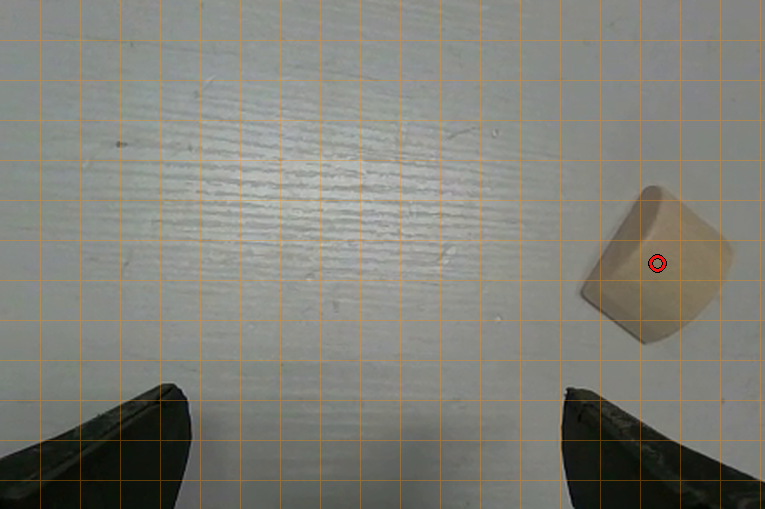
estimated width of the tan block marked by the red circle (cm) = 3.6
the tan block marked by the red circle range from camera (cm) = 20.0
